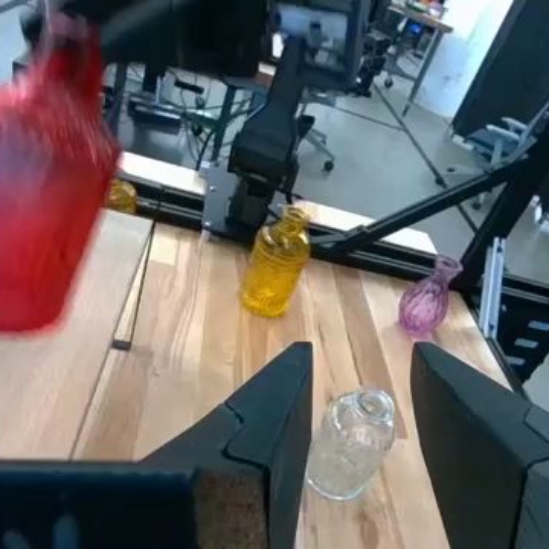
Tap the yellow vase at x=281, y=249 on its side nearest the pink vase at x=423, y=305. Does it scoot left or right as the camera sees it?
left
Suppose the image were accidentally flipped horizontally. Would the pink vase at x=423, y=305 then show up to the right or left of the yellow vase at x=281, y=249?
left
